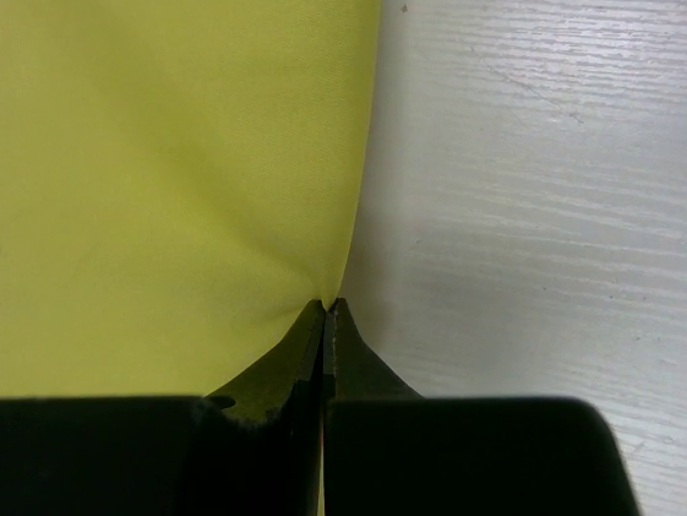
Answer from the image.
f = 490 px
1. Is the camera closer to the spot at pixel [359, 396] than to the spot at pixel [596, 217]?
yes
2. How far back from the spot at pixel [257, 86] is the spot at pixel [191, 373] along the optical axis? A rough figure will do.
36 mm
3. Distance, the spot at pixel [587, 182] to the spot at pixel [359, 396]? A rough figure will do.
123 mm
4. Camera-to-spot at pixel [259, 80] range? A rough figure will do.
169 mm
